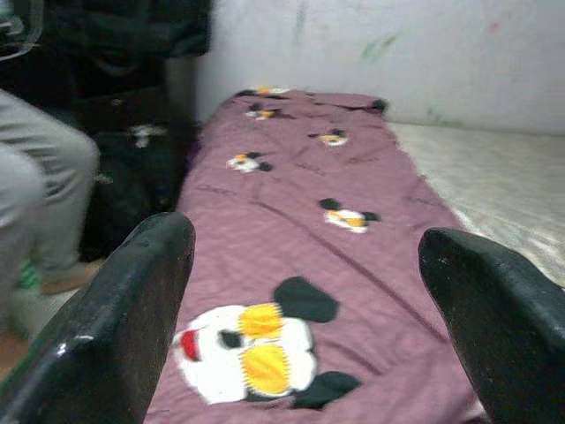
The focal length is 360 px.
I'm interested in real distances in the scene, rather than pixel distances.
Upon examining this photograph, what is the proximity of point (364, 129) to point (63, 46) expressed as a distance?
950 millimetres

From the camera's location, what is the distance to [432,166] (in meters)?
1.142

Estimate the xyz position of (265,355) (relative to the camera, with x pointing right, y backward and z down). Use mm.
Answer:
(-25, -465, 188)

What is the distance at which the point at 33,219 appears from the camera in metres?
0.684

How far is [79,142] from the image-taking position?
895 mm

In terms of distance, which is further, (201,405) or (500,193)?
(500,193)

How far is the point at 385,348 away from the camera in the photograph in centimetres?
48.2

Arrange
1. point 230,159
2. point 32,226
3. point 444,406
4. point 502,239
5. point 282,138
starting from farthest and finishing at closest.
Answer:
1. point 282,138
2. point 230,159
3. point 502,239
4. point 32,226
5. point 444,406

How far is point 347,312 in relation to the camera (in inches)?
21.38

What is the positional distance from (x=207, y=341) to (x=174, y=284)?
427 mm

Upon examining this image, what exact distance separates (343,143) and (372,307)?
690 millimetres

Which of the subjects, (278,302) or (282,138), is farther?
(282,138)

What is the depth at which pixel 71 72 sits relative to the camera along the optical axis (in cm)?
103.6

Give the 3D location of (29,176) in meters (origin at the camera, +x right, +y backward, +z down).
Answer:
(-0.475, -0.666, -0.064)

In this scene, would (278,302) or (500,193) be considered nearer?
(278,302)

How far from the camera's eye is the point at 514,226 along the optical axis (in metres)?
0.856

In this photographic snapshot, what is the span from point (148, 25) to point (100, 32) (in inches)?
5.31

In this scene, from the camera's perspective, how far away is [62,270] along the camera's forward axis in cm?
101.0

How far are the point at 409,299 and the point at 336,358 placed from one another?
179mm

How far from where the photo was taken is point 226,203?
0.800 m

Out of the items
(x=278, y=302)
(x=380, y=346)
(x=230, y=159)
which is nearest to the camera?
(x=380, y=346)

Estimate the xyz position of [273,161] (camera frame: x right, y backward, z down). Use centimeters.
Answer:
(-3.2, -100.2, -13.8)

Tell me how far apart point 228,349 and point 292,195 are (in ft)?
1.462
